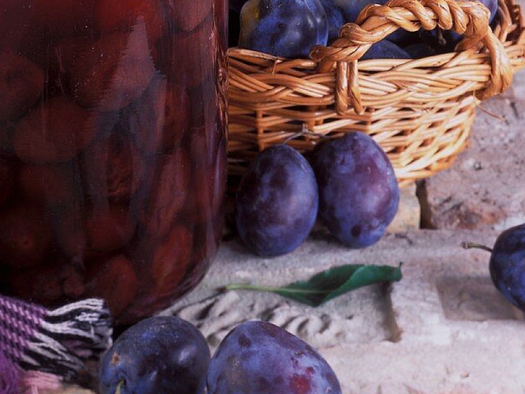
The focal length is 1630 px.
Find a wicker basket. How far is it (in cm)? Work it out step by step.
Location: (365, 85)
Edge pixels: (233, 49), (509, 79)
Size in the image = sqrt((509 - 233)**2 + (79 - 49)**2) = 278 px
True size ~ 12.2 cm
Depth = focal length * true size / size in the image = 1630 * 12.2 / 278 = 71.5 cm
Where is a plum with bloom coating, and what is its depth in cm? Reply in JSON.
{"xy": [273, 392], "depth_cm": 59.0}
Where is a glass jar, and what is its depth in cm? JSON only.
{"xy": [73, 23], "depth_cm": 58.6}
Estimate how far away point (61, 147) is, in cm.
60.6
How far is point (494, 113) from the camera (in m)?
0.83
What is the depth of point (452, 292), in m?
0.70
